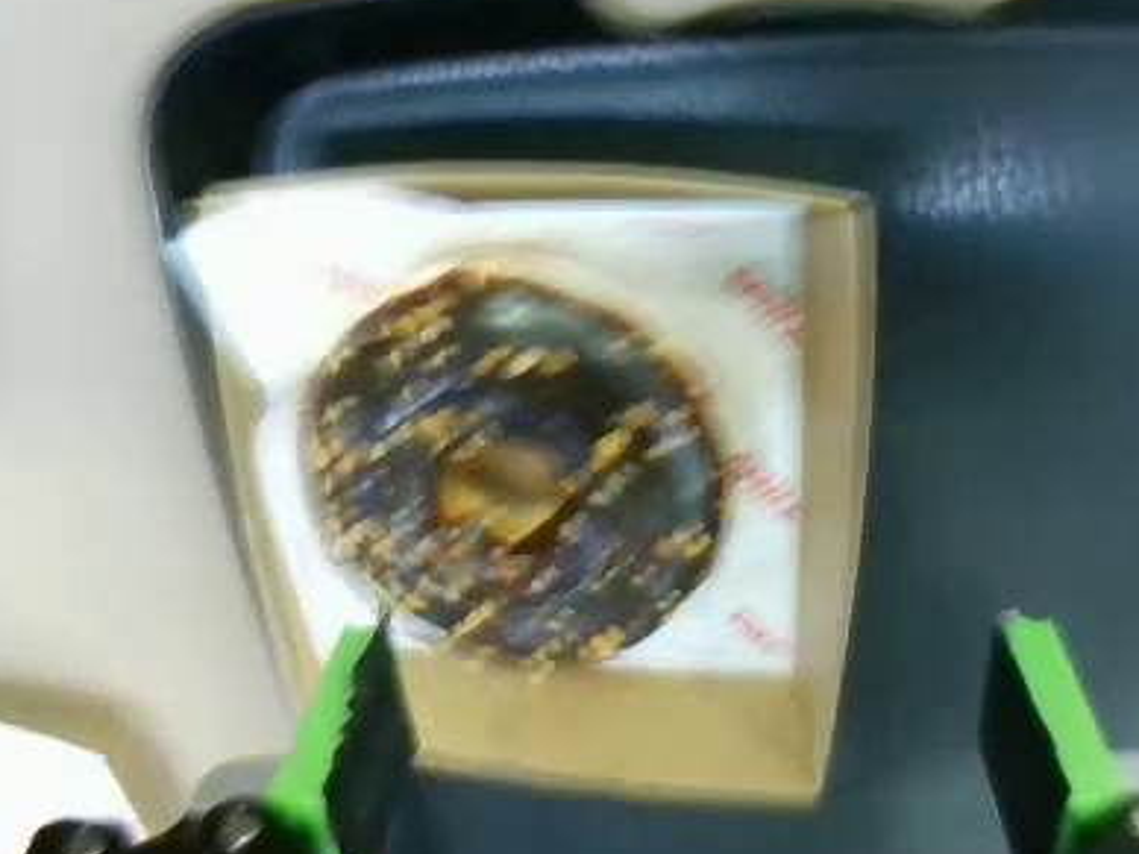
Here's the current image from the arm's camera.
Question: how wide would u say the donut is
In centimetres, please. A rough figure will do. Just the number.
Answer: 9

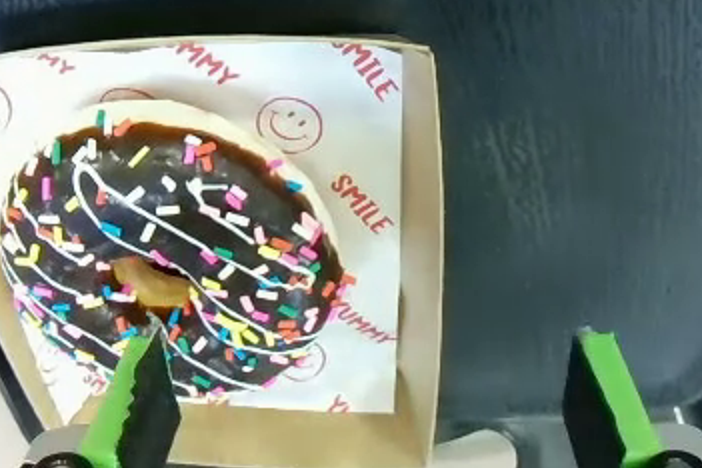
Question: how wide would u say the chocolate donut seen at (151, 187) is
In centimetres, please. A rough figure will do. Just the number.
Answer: 9

